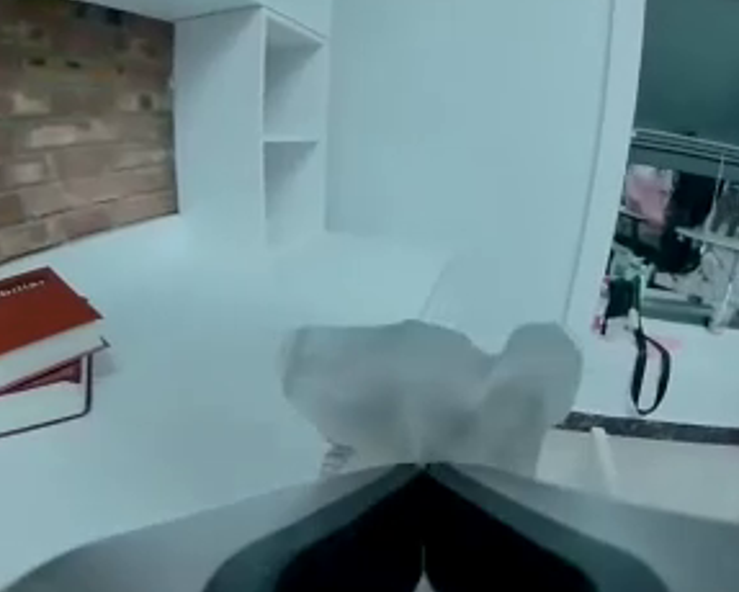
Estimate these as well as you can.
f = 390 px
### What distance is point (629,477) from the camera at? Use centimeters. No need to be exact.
111

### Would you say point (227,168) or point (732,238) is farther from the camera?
point (732,238)

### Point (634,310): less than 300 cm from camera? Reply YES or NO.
YES

